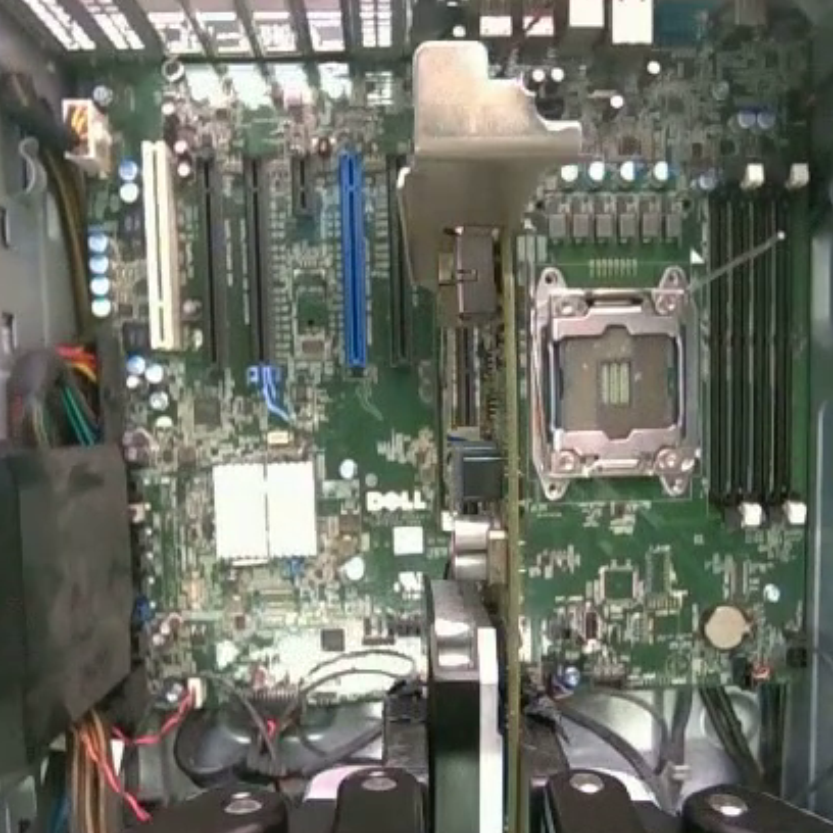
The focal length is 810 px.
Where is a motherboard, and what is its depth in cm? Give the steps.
Position in the image: (315, 444)
Opposite edges: (125, 351), (805, 351)
Size in pixels = 805 - 125 = 680 px
True size ≈ 30.5 cm
Distance from the camera = focal length × true size / size in pixels = 810 × 30.5 / 680 = 36.3 cm
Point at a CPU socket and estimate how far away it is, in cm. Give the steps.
Position in the image: (615, 352)
Opposite edges: (612, 289), (616, 477)
Size in pixels = √((616 - 612)² + (477 - 289)²) = 188 px
True size ≈ 8.4 cm
Distance from the camera = focal length × true size / size in pixels = 810 × 8.4 / 188 = 36.2 cm
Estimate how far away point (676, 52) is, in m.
0.354
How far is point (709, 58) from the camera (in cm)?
35.5
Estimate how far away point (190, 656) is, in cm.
36.6
